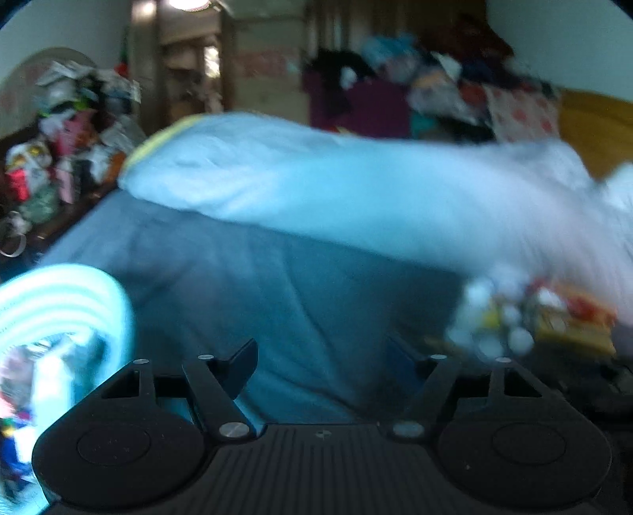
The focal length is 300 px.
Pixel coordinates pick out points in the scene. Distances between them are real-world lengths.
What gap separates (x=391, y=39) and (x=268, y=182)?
145.6 centimetres

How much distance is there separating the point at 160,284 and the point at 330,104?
52.54 inches

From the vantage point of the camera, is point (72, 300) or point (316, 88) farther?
point (316, 88)

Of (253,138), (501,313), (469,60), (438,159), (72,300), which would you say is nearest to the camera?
(72,300)

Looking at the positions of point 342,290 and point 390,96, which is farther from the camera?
point 390,96

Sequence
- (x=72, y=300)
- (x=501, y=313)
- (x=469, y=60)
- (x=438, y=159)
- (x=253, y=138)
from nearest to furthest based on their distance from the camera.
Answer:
(x=72, y=300), (x=501, y=313), (x=438, y=159), (x=253, y=138), (x=469, y=60)

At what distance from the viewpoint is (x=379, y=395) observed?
0.283m

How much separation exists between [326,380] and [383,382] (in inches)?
2.41

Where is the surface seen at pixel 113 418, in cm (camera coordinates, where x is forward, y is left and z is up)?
(5.2, 5.2, -3.7)

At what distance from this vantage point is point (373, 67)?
1310 mm

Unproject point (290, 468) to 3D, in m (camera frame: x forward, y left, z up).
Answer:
(0.047, 0.006, -0.038)

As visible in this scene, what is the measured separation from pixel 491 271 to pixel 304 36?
1545 millimetres

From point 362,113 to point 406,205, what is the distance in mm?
1150

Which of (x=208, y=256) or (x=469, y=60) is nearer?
(x=208, y=256)

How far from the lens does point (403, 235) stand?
493mm

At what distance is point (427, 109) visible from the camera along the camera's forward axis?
1356 mm

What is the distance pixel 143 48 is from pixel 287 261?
2291 millimetres

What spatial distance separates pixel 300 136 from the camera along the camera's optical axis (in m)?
0.758

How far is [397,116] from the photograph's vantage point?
1.406m

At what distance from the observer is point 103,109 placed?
127.1 cm

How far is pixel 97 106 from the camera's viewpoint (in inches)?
46.57

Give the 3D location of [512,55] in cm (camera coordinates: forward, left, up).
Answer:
(107.3, -108.2, 122.1)

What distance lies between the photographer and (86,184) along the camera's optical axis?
3.656 ft
